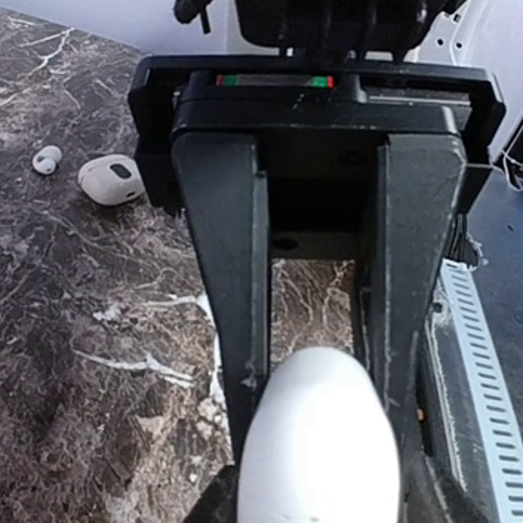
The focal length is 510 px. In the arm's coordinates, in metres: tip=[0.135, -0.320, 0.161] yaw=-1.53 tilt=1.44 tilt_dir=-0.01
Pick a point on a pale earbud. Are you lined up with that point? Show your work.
Pale earbud: at (48, 159)
Spot straight below the gripper: (333, 483)
Offset right in the image ≈ -0.186 m
Offset up in the image ≈ 0.286 m
Image right, in the arm's axes = (cos(yaw), sin(yaw)) = (cos(-1.53), sin(-1.53)) = (0.041, -0.999)
Image up, in the arm's axes = (-sin(yaw), cos(yaw)) = (0.999, 0.041)
Move = offset right × image right + offset up × image up = -0.186 × (0.041, -0.999) + 0.286 × (0.999, 0.041) = (0.278, 0.198) m
Target = tip + move = (0.135, -0.320) + (0.278, 0.198) = (0.413, -0.122) m
Distance to move = √(0.278² + 0.198²) = 0.341 m
Lined up (within 0.02 m)? 0.341 ≥ 0.02, so no
